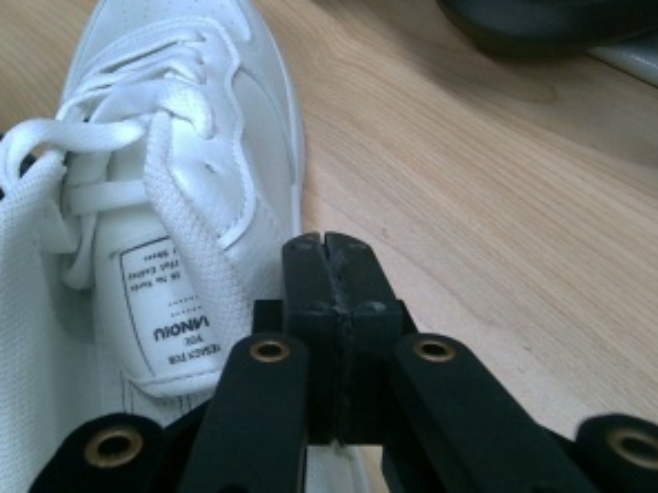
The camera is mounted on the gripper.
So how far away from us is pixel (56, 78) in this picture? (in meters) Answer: 0.261 m
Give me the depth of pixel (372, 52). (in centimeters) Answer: 23.9 cm
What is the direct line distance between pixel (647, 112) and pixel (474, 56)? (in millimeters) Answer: 73 mm
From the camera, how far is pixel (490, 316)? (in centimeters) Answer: 17.8 cm
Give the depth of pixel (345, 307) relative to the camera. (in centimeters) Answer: 8.1 cm
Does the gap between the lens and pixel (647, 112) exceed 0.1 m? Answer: yes
